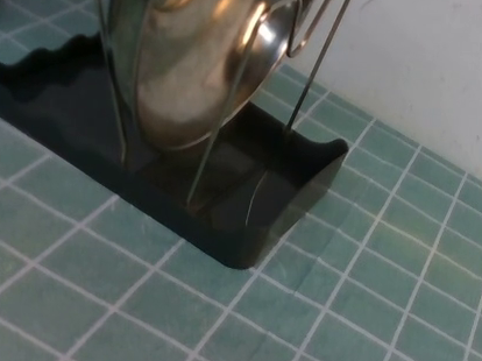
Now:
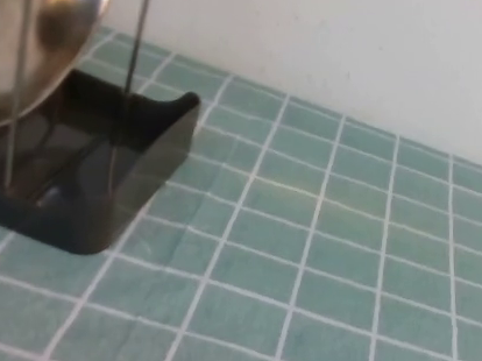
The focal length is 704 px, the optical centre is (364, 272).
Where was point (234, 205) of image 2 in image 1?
[358, 244]
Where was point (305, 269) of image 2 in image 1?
[408, 315]
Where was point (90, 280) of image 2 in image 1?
[236, 292]
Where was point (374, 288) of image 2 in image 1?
[465, 344]
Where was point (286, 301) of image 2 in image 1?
[388, 341]
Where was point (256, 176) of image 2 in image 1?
[381, 220]
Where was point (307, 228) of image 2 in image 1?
[417, 277]
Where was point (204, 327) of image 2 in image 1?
[318, 352]
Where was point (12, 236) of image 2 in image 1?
[181, 243]
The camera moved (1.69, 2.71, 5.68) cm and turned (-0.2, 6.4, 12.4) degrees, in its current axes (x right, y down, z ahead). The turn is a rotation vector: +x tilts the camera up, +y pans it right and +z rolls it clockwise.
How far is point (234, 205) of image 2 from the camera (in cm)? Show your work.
Match in image 1: (358, 244)
Lens distortion: small
Corrected for the turn = (358, 244) rotated by (0.2, -6.4, -12.4) degrees = (273, 252)
Shift in y = 252 - 205 = 47 px
Pixels from centre = 252 - 272 = -20 px
Depth = (focal length * move down - pixels from centre * move ahead) / shift = (704 * 2.71 - (-20) * 5.68) / 47 = (1907.84 - (-113.6)) / 47 = 2021.44 / 47 = 43.0 cm
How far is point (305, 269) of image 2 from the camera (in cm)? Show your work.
Match in image 1: (408, 315)
Lens distortion: small
Corrected for the turn = (408, 315) rotated by (0.2, -6.4, -12.4) degrees = (338, 311)
Shift in y = 311 - 269 = 42 px
Pixels from centre = 311 - 272 = 39 px
Depth = (focal length * move down - pixels from centre * move ahead) / shift = (704 * 2.71 - 39 * 5.68) / 42 = (1907.84 - 221.52) / 42 = 1686.32 / 42 = 40.2 cm
